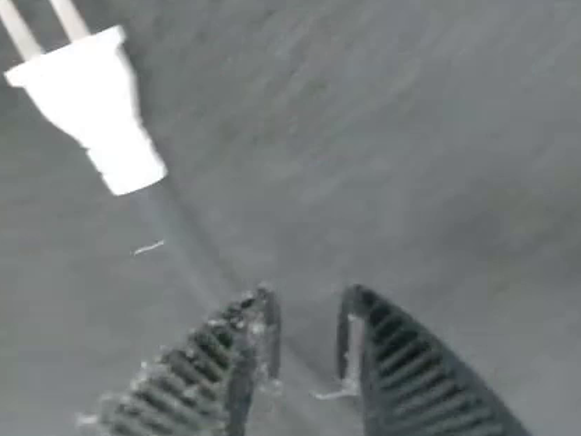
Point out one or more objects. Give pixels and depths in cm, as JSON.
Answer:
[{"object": "white two-prong plug", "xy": [81, 94], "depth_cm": 15.7}]

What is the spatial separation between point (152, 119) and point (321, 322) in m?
0.07

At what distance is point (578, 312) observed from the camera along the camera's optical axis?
0.582 ft

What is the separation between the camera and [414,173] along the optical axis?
0.16m

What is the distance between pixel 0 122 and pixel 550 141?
5.45 inches

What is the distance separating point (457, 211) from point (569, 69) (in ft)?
0.14

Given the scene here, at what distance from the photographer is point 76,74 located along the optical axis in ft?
0.51

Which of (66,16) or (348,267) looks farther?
(348,267)

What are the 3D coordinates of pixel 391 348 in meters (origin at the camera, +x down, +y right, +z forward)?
(0.022, 0.017, 0.107)

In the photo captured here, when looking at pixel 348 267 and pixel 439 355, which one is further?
pixel 348 267

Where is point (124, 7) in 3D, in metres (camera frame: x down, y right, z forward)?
(-0.049, -0.038, 0.150)

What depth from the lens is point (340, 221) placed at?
170 mm

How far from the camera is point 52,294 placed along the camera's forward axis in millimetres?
187

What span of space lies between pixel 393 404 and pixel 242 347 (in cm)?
2.9

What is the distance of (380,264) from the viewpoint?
175 millimetres

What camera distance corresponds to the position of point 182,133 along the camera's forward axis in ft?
0.53

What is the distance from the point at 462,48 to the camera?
14.8 centimetres

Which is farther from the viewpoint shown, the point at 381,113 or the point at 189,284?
the point at 189,284
